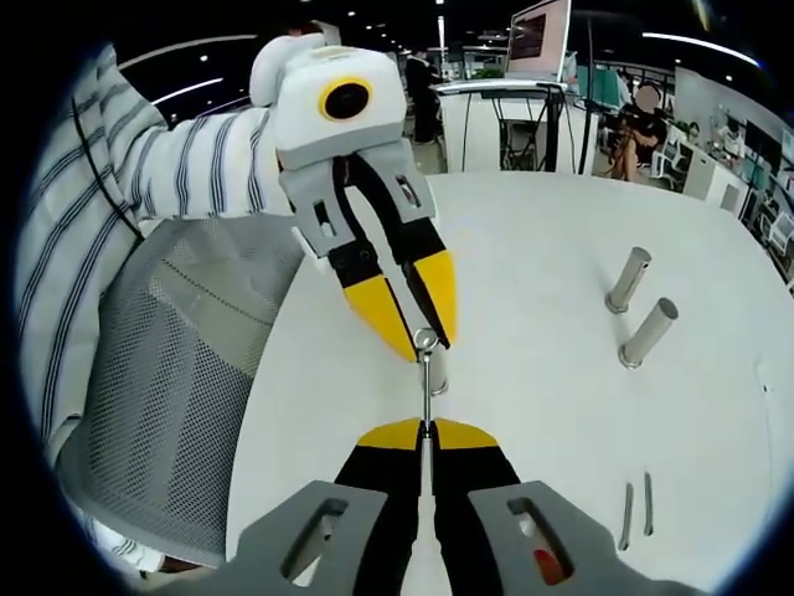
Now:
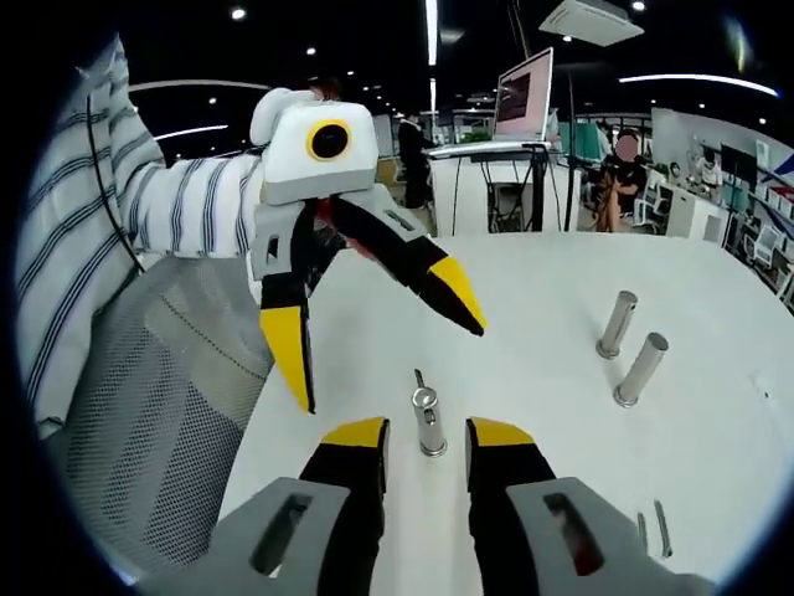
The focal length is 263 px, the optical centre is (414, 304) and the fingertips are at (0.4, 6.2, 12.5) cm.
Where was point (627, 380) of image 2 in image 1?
[633, 341]
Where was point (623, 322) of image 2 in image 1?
[634, 279]
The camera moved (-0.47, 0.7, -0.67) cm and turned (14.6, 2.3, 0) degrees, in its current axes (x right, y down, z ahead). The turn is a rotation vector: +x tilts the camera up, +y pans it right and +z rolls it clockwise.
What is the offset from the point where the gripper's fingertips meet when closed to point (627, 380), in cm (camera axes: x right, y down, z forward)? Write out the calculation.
Match in image 1: (633, 341)
Lens distortion: too large to triangulate
Depth by eye ~ 15.0 cm
Right of the camera ~ 16.7 cm
Down from the camera ~ 6.0 cm
Offset = (right, down, depth) - fingertips = (16.7, 6.0, 15.0) - (0.4, 6.2, 12.5) = (16.3, -0.2, 2.5) cm
Between the fingers? no
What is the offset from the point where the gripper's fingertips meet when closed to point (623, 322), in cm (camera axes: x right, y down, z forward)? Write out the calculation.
Match in image 1: (634, 279)
Lens distortion: too large to triangulate
Depth by eye ~ 17.6 cm
Right of the camera ~ 18.2 cm
Down from the camera ~ 1.5 cm
Offset = (right, down, depth) - fingertips = (18.2, 1.5, 17.6) - (0.4, 6.2, 12.5) = (17.8, -4.7, 5.1) cm
Between the fingers? no
